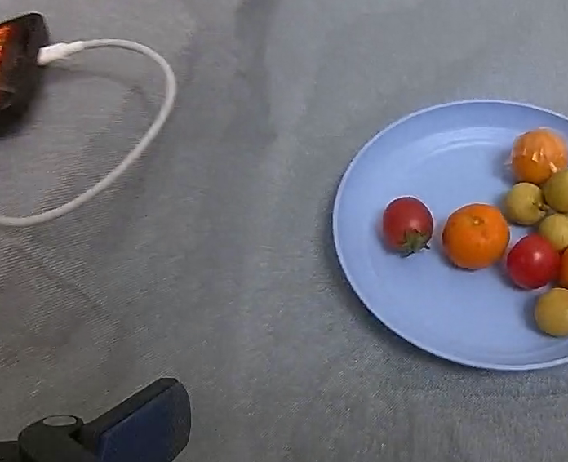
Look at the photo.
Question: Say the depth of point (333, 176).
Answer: About 15.7in from the camera.

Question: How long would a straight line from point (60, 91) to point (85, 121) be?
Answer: Roughly 0.8in in a straight line.

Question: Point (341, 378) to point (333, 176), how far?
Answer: Roughly 5.6in in a straight line.

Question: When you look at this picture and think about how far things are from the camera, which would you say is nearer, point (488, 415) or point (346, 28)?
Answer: It's point (488, 415).

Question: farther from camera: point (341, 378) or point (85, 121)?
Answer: point (341, 378)

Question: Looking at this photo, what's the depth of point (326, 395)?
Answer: The camera is 12.2in from point (326, 395).

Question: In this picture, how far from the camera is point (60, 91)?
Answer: Point (60, 91) sits about 10.7in away.

